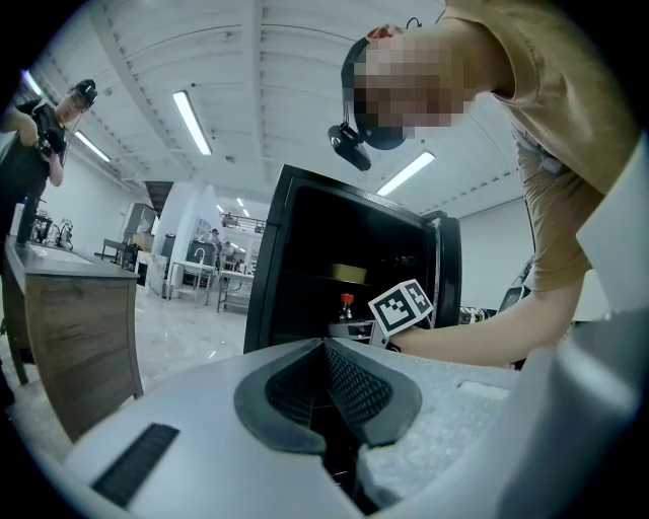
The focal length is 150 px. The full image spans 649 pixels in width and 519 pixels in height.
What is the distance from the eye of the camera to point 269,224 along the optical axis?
219 millimetres

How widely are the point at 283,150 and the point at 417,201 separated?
292.2 centimetres

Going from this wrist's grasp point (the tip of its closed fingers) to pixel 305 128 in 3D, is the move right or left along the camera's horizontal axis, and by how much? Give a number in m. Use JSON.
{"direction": "left", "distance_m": 0.251}

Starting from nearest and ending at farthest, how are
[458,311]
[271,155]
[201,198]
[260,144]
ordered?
[458,311], [260,144], [271,155], [201,198]

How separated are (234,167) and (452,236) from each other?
365.6 centimetres

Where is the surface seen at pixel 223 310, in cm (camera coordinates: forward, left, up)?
(258.7, 194.2, -99.7)

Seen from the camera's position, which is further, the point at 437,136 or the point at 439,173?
the point at 439,173

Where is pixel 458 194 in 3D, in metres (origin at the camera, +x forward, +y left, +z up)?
(2.311, -2.723, 1.322)

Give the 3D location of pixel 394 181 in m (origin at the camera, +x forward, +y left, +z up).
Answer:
(2.094, -1.121, 1.218)

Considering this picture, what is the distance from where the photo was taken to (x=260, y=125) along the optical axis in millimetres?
1604

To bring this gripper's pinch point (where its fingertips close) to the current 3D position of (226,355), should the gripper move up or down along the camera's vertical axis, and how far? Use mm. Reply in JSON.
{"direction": "down", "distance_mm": 883}

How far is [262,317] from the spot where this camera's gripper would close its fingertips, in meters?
0.14

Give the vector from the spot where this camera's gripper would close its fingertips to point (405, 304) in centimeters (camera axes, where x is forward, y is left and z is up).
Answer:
(8.5, -10.7, -1.0)

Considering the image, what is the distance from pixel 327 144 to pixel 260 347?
2.62 meters

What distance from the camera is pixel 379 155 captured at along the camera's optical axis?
6.635 feet

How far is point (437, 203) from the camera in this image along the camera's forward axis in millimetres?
2824

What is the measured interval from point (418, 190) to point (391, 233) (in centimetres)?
314.4

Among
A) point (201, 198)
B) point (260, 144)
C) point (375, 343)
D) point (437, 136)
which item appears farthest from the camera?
point (201, 198)

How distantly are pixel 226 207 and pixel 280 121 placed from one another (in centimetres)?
291.6

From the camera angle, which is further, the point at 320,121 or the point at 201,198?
the point at 201,198

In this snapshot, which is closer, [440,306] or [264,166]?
[440,306]

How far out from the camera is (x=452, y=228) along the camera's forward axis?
28.7 centimetres

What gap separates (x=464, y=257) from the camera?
2434 mm

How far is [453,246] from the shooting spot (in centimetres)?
28.3

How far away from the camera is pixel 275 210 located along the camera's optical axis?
0.729ft

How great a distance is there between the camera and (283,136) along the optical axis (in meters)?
1.90

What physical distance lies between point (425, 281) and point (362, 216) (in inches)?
8.33
